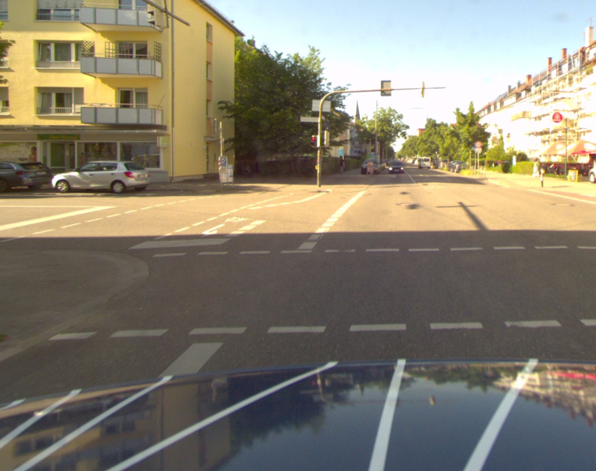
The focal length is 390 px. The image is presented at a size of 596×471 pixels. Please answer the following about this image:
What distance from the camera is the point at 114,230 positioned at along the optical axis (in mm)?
10855

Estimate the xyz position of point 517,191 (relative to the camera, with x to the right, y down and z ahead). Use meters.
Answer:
(11.59, -2.11, 18.51)

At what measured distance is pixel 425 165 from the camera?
6005cm

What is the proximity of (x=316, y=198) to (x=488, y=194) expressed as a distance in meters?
7.67

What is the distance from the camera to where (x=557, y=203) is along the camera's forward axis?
12.7 metres

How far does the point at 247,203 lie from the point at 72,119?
1650 cm

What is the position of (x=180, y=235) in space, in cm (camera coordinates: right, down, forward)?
(-245, -9, 985)

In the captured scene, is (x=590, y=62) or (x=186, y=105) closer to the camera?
(x=186, y=105)

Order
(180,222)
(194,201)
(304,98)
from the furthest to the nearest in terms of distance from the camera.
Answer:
1. (304,98)
2. (194,201)
3. (180,222)

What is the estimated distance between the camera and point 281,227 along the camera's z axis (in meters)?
9.84

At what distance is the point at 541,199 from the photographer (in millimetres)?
14245

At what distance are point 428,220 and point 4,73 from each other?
27.9 metres

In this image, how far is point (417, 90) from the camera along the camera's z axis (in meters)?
20.2

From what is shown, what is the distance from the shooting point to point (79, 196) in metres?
20.3

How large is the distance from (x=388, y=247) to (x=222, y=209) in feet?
25.1

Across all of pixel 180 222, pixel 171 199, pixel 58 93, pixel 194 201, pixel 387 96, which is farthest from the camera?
pixel 58 93

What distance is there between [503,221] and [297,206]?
23.2ft

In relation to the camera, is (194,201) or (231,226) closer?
(231,226)

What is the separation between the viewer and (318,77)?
28.4 m

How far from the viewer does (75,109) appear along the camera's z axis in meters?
26.3

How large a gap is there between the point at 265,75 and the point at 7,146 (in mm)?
15450

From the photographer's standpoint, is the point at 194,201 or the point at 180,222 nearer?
the point at 180,222

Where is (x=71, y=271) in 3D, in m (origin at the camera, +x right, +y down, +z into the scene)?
(-3.38, 0.47, 7.53)
